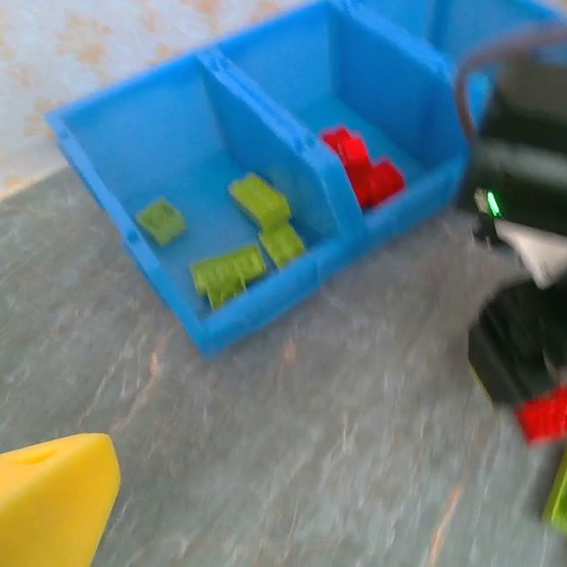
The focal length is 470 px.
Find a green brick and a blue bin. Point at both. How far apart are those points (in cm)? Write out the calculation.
Green brick: at (161, 219), depth ≈ 44.1 cm
Blue bin: at (245, 105), depth ≈ 39.6 cm
Gap in the image plane ≈ 12.7 cm
Depth gap = 44.1 − 39.6 = 4.5 cm
Distance = √(gap in the image plane² + depth gap²) = √(12.7² + 4.5²) = 13.5 cm
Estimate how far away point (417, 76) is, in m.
0.428
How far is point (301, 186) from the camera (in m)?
0.386
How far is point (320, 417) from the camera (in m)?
0.363
